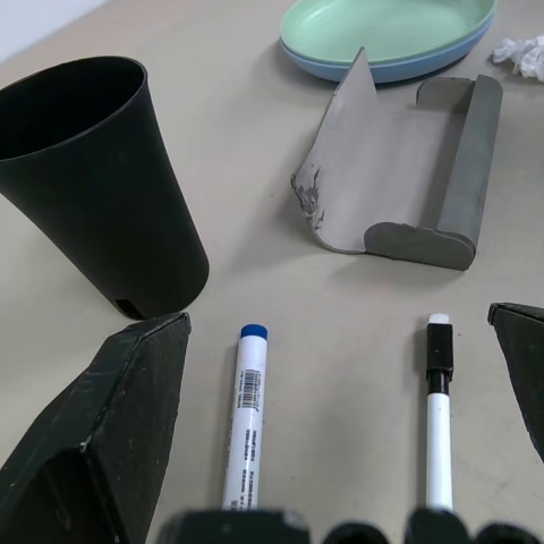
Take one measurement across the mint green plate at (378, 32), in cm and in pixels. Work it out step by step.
Real size ≈ 16.3 cm
Opposite edges: (281, 32), (474, 32)
Apparent size = 474 − 281 = 193 px
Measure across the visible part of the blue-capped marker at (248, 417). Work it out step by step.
Real size ≈ 1.2 cm
Opposite edges: (232, 416), (261, 418)
Apparent size = √((261 − 232)² + (418 − 416)²) = 29 px
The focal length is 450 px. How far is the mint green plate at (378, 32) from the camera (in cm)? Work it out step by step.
Depth = focal length × real size ÷ apparent size = 450 × 16.3 ÷ 193 = 38.0 cm
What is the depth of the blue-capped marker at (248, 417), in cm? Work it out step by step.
Depth = focal length × real size ÷ apparent size = 450 × 1.2 ÷ 29 = 18.6 cm
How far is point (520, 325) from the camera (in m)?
0.093
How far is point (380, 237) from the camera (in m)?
0.224
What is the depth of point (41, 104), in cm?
19.4
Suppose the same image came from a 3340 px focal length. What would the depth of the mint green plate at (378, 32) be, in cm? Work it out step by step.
Depth = focal length × real size ÷ apparent size = 3340 × 16.3 ÷ 193 = 282.1 cm
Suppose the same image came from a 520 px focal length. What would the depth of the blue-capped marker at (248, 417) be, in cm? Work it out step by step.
Depth = focal length × real size ÷ apparent size = 520 × 1.2 ÷ 29 = 21.5 cm
